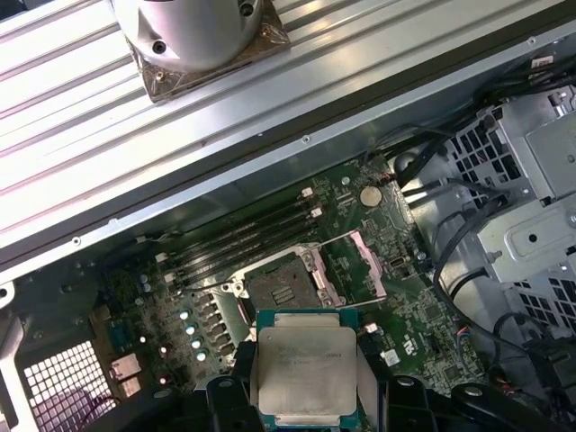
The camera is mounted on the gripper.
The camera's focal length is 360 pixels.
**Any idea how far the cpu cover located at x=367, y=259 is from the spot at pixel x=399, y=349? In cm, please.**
~9 centimetres.

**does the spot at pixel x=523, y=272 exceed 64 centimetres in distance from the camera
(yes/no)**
No.

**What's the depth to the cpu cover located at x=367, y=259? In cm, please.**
~32 centimetres.

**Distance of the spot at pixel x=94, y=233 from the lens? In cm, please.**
~20 centimetres.

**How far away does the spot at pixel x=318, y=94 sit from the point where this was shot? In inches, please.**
~15 inches.

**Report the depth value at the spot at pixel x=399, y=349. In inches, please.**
~13 inches.

